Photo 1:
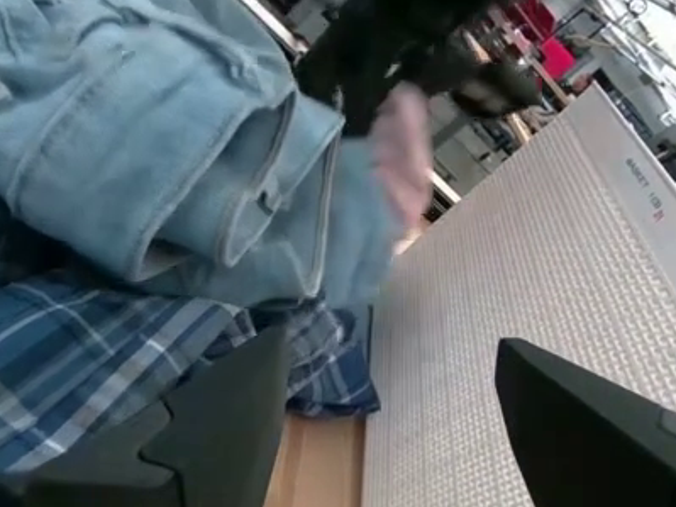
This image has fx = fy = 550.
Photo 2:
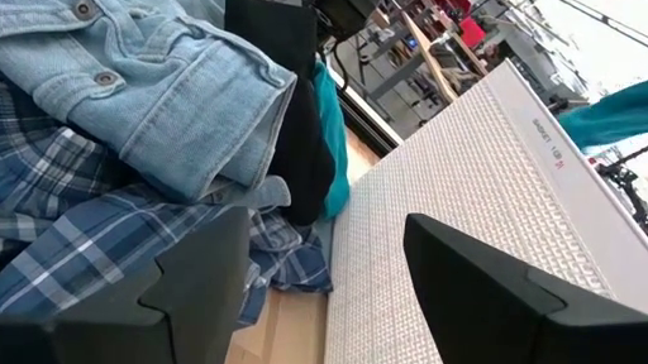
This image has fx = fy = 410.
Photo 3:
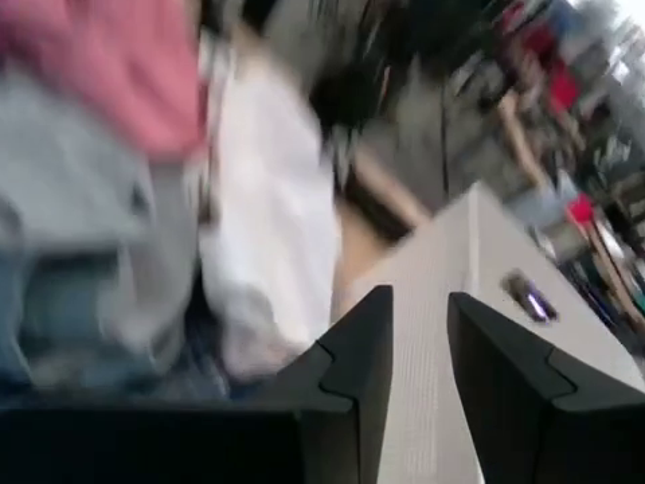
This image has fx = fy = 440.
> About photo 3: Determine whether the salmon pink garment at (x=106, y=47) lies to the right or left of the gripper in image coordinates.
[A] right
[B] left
B
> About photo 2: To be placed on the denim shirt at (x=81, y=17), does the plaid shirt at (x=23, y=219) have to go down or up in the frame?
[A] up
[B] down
A
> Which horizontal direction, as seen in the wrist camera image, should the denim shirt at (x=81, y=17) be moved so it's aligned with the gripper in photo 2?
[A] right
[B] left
A
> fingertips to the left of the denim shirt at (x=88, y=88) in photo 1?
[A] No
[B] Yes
A
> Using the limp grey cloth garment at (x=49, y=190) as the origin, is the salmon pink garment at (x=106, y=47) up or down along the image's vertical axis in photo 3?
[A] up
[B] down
A
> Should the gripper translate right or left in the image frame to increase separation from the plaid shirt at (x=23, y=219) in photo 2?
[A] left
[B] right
B
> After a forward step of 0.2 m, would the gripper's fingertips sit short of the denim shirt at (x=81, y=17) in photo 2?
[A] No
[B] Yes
A
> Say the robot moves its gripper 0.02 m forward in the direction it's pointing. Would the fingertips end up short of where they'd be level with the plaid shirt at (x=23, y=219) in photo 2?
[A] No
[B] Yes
B
